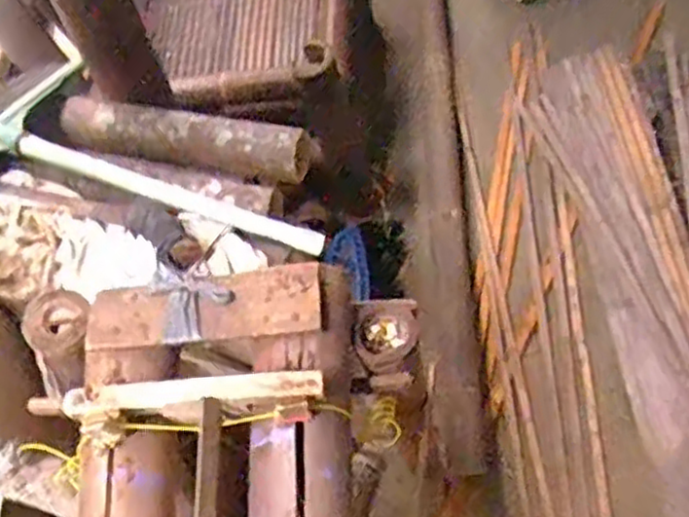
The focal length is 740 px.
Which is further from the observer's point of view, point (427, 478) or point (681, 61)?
point (681, 61)

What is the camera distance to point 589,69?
1.670 metres

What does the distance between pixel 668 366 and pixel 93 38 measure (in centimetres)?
116.2

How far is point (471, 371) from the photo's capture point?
1.521 m

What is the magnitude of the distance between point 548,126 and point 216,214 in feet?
3.402

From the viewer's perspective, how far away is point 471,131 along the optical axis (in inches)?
68.67

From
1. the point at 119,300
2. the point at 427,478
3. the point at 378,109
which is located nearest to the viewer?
the point at 119,300

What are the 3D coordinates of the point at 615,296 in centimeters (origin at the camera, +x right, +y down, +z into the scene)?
(52.8, 7.4, 144.6)

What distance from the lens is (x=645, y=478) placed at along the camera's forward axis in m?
1.390

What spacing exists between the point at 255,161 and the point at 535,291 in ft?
2.925

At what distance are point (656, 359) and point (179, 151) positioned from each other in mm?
978

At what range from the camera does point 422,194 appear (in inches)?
64.79

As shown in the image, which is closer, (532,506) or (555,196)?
(532,506)

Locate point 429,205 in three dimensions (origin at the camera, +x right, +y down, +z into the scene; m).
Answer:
(0.188, -0.116, 1.641)

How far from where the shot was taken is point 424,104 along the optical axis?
1648 millimetres

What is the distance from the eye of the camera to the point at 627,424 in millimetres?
1410

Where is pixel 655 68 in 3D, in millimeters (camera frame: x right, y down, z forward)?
(709, -433, 1691)

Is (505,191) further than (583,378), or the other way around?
(505,191)

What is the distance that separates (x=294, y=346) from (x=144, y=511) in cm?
15.9

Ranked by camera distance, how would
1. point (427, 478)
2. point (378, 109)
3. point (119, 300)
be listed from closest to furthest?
point (119, 300) → point (427, 478) → point (378, 109)

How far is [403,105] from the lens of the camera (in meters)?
1.651

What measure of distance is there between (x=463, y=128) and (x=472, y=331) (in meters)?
0.497

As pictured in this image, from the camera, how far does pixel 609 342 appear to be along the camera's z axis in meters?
1.405
